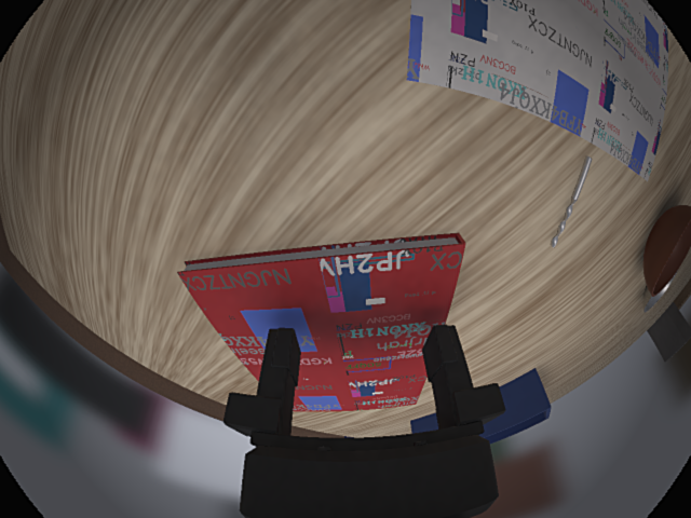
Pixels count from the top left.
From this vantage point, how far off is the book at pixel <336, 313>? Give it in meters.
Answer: 0.13
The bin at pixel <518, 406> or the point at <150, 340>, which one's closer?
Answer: point at <150, 340>
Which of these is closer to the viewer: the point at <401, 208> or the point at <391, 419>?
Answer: point at <401, 208>
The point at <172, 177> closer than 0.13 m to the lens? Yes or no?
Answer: yes
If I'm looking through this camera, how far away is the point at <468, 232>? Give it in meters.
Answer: 0.11
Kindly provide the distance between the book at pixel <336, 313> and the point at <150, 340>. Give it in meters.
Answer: 0.19
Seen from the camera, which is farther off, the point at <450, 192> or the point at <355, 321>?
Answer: point at <355, 321>
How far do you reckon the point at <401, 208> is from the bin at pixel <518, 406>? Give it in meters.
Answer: 0.30
